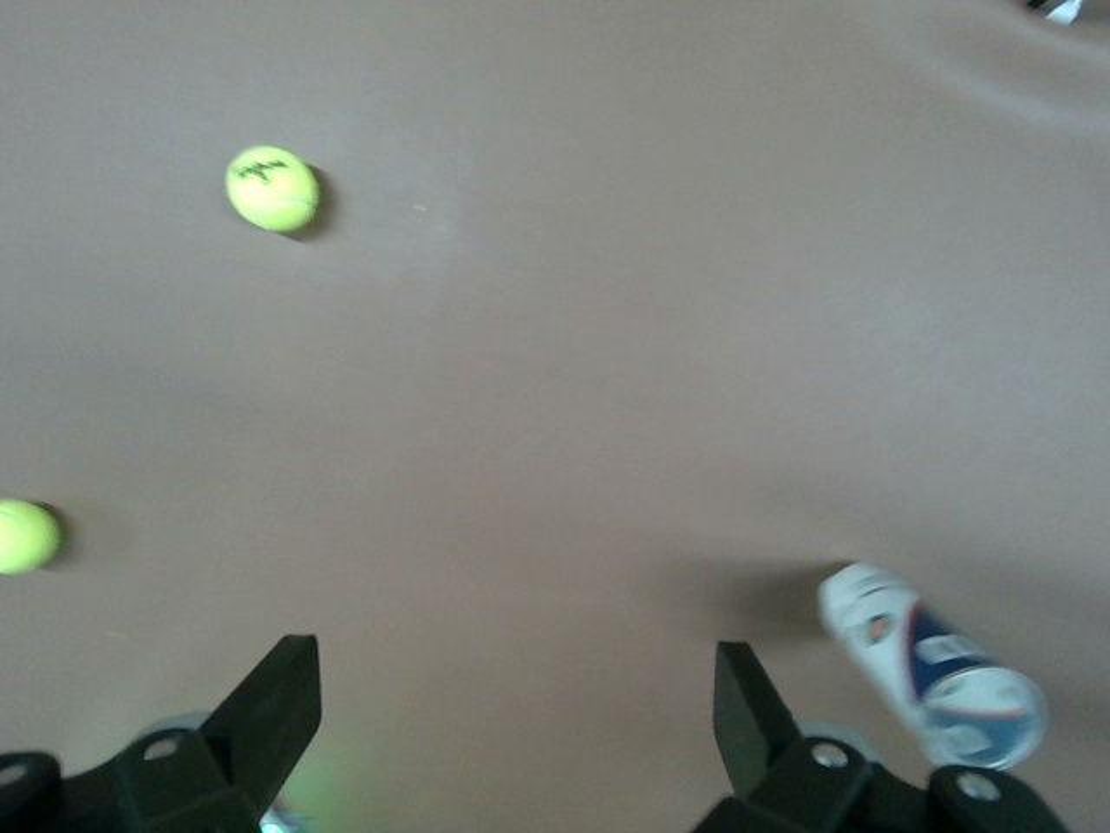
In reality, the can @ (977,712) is 2.9 in wide.
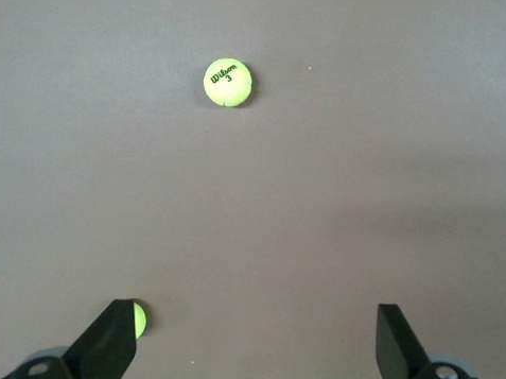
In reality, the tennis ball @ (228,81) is 2.6 in wide.
